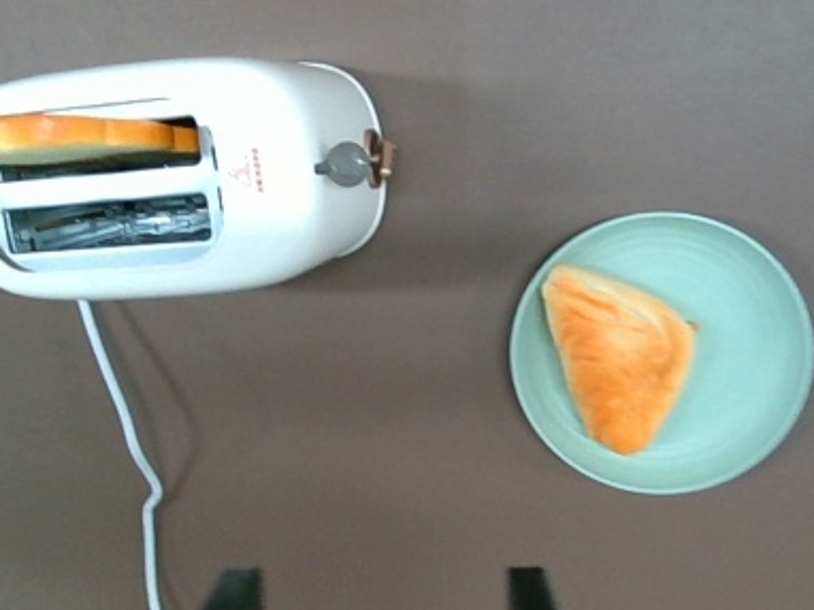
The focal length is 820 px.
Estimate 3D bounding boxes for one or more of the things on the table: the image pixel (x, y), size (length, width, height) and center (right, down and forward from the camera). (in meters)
1. light green plate: [751, 382]; [0.200, 0.193, 0.016]; [0.173, 0.035, 0.561] m

